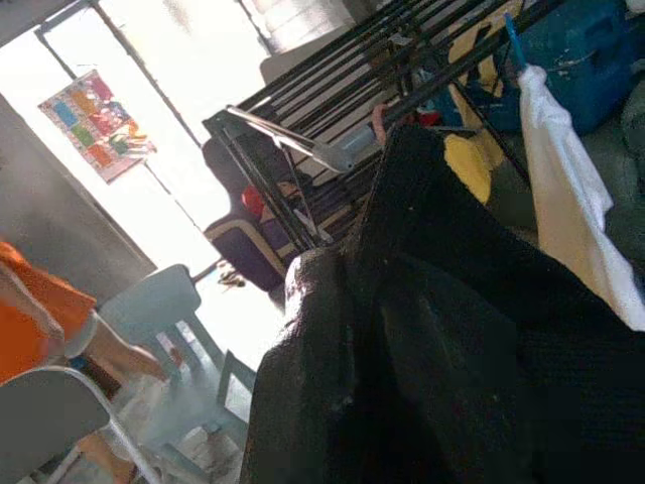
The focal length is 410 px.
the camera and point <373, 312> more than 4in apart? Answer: No
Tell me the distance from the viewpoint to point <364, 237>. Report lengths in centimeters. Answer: 7.3cm
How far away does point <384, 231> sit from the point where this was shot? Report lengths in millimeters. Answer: 72mm
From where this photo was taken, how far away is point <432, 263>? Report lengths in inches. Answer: 3.7in
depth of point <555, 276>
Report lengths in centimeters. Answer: 10.2cm
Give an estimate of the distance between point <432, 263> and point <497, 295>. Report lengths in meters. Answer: 0.020m
